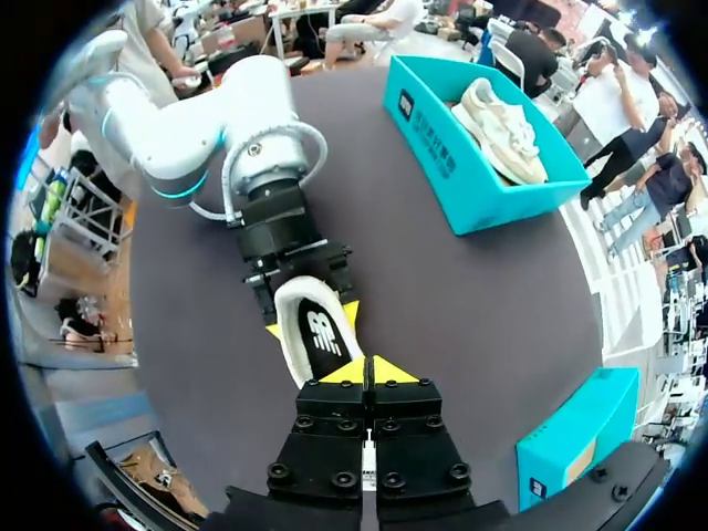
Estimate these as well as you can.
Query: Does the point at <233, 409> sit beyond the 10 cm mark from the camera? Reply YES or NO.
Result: YES
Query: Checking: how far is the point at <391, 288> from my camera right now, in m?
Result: Roughly 0.331 m from the viewpoint.
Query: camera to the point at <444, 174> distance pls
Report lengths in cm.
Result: 33.1 cm, roughly.
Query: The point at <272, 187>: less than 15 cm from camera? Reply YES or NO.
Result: NO
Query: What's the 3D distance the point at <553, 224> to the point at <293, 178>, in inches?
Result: roughly 20.6 in
